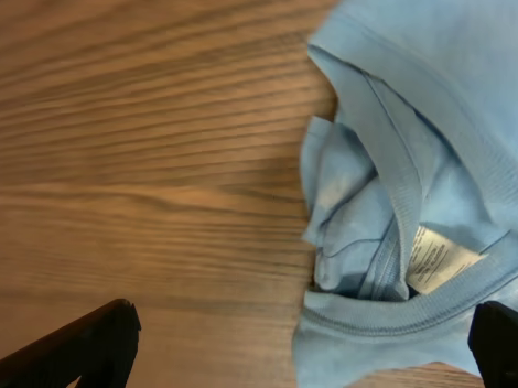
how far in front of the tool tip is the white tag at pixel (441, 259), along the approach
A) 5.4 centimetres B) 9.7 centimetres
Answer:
B
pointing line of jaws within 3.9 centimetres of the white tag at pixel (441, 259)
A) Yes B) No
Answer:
B
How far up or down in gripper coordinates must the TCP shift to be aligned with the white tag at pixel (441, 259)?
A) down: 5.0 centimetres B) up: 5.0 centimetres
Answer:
A
